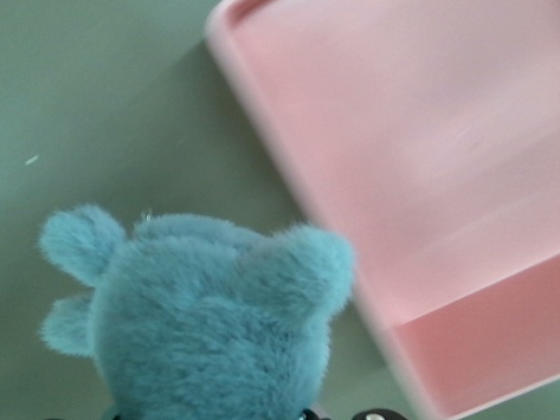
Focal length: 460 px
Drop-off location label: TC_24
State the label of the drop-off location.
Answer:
The drop-off location is labelled TC_24.
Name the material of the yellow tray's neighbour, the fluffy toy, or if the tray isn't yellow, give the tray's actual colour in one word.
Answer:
Pink
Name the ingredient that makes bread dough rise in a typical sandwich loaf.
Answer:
Yeast
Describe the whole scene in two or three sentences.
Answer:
A fuzzy blue plush toy is at the bottom of the view, partly cut off by the edge of the photo. A shallow pink container fills much of the right side. Both are on a plain grey-green surface, and the photo is slightly blurry.
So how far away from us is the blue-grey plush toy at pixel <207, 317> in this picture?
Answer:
98 mm
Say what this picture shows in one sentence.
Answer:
A fluffy blue soft toy is beside a pink tray on a grey-green surface.
